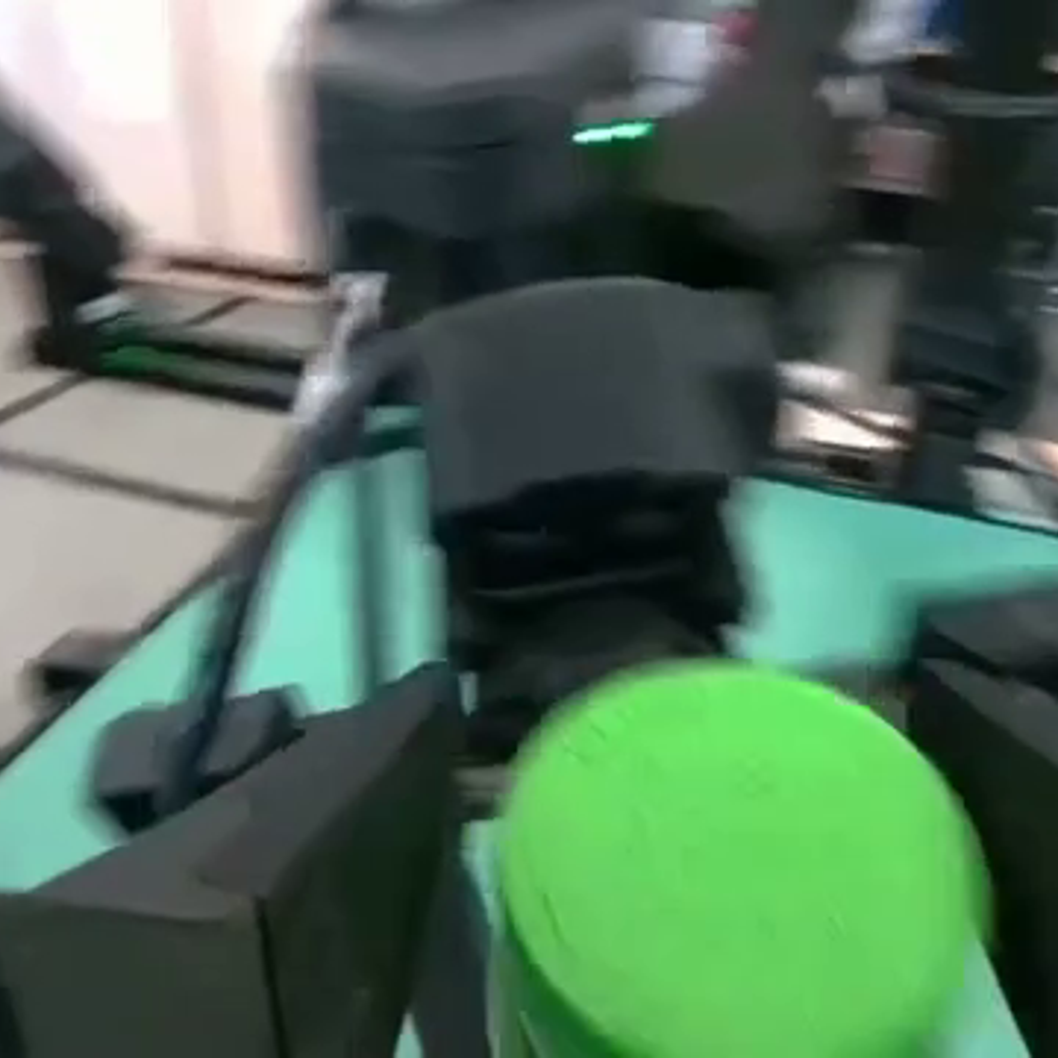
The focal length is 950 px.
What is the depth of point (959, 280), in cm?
50.5
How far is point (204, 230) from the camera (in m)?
3.170
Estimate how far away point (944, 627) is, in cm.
16.3
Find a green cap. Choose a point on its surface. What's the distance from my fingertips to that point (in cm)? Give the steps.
Where the fingertips would meet: pixel (683, 695), depth: about 10.9 cm
Green cap: pixel (742, 880), depth: about 7.7 cm
Forward = object depth - fingertip depth = 7.7 - 10.9 = -3.2 cm
Right of the fingertips: about 0.2 cm
Down from the fingertips: about 1.0 cm
Distance = sqrt(forward^2 + right^2 + down^2) = sqrt((-3.2)^2 + 0.2^2 + 1.0^2) = 3.4 cm
